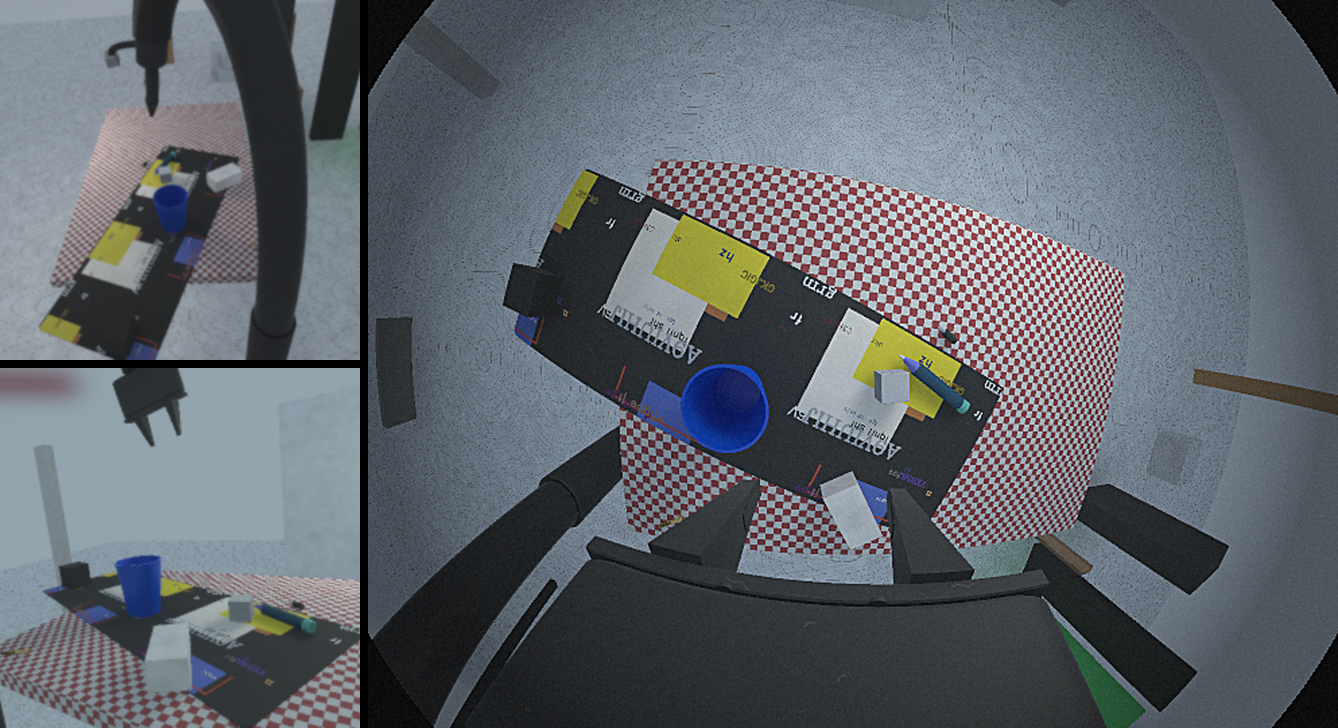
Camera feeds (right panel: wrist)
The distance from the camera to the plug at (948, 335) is 17.4 inches.
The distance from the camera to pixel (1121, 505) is 47.1 inches.
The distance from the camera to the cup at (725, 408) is 16.0 inches.
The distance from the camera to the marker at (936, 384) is 17.2 inches.
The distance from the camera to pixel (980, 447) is 19.1 inches.
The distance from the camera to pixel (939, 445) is 18.5 inches.
